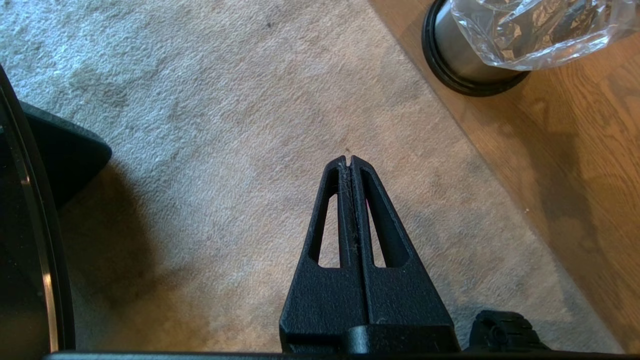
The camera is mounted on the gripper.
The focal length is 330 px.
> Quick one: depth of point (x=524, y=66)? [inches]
about 14.0 in
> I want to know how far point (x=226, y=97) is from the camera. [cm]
about 63.4 cm
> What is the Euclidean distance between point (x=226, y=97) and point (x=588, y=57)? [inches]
about 28.5 in
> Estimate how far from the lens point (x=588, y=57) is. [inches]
about 25.4 in
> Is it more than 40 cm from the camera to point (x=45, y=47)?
yep
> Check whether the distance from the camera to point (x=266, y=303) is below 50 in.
yep
